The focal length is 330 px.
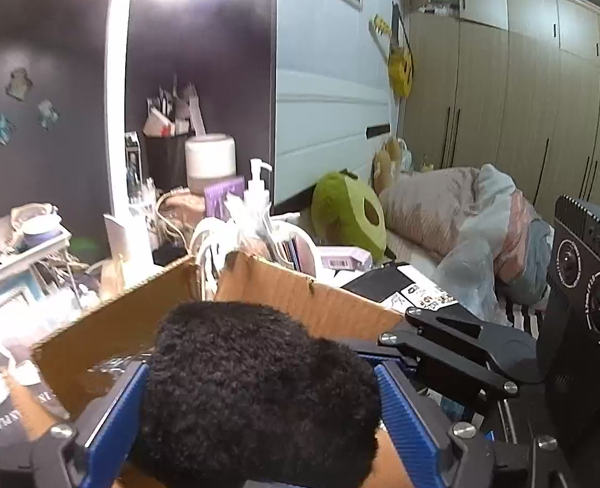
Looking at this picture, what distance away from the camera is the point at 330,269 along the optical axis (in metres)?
0.525

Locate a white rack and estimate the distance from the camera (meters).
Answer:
(1, 271), 0.232 meters

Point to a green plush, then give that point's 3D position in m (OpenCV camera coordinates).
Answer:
(348, 214), at (0.129, -0.078, 0.854)

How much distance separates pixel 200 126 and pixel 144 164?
0.432 feet

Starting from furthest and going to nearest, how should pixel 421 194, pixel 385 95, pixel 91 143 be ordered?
pixel 385 95, pixel 421 194, pixel 91 143

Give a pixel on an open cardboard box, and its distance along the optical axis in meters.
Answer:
[279, 289], 0.224 meters

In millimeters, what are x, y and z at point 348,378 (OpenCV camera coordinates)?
(18, 46, 104)

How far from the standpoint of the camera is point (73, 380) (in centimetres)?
13.5

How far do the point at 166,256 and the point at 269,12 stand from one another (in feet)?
1.467

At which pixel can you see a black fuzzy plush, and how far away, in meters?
(254,395), 0.093 meters

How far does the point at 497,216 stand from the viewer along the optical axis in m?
0.914

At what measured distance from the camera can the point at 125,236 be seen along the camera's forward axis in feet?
1.279

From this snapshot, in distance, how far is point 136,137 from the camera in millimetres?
529

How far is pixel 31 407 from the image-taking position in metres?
0.102

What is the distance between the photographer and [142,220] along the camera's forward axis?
16.16 inches

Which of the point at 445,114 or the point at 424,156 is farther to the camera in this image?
the point at 424,156

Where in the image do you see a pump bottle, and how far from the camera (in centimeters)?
[256,189], 54.1 centimeters

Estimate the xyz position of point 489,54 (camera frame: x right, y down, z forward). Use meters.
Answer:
(1.507, -1.494, 1.885)

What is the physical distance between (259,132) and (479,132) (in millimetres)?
2332

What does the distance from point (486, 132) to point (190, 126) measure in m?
2.404

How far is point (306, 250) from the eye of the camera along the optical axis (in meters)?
0.320

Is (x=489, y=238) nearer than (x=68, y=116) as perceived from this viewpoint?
No

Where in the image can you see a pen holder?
(169, 152)
